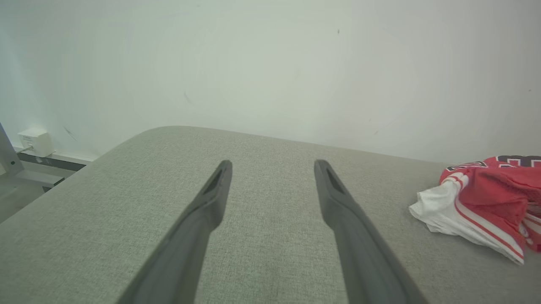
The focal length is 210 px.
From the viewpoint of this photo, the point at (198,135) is 17 inches away.
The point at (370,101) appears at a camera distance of 22 inches.
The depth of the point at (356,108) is 23 inches.
